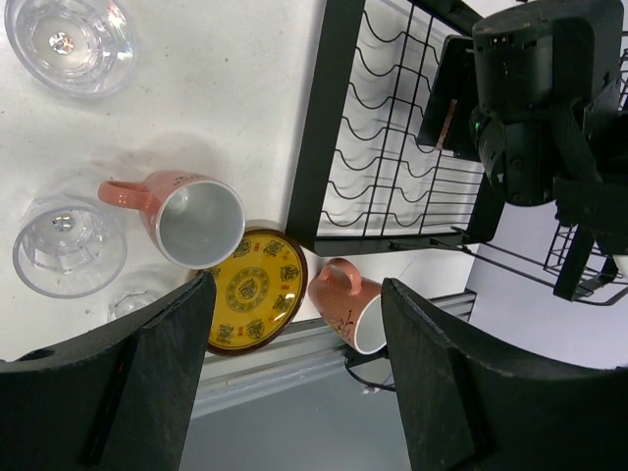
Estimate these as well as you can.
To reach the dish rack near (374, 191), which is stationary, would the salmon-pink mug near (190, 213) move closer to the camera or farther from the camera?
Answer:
Farther.
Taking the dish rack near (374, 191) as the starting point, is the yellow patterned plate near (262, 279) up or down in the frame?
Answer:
Down.
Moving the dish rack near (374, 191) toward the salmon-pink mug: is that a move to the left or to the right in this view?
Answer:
Left.
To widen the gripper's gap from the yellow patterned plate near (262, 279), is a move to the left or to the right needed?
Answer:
Right.
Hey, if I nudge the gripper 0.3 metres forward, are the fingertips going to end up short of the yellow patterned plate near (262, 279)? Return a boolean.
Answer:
False
